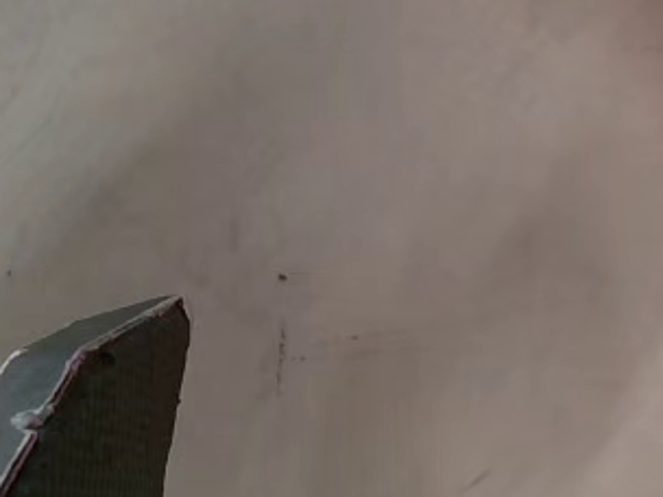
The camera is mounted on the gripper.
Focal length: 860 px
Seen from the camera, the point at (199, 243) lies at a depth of 14.6 cm.
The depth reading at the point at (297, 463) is 13.1 cm.
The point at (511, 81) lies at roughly 16.0 cm from the camera.
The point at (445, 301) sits 14.2 cm from the camera.
